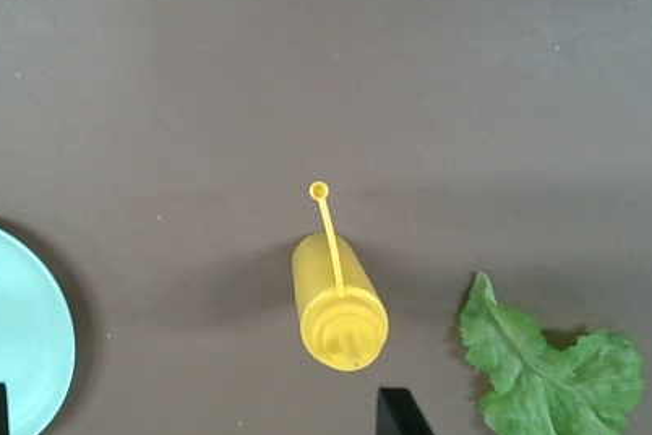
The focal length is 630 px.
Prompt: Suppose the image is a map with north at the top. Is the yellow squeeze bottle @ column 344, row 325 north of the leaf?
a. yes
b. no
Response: a

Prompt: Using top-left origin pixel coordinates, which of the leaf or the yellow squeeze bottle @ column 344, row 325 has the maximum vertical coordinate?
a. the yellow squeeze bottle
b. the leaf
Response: b

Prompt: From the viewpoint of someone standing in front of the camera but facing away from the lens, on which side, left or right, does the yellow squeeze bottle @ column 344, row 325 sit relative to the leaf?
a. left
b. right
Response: a

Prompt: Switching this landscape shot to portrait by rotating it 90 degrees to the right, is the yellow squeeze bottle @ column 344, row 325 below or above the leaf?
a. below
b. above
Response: b

